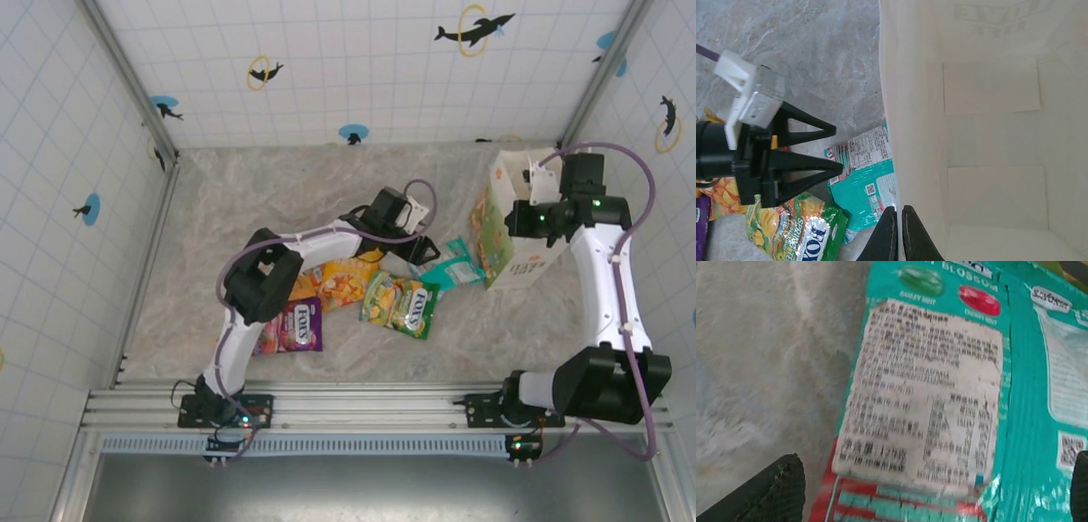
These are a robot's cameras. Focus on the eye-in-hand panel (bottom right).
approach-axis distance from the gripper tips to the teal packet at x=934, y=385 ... 0.039m
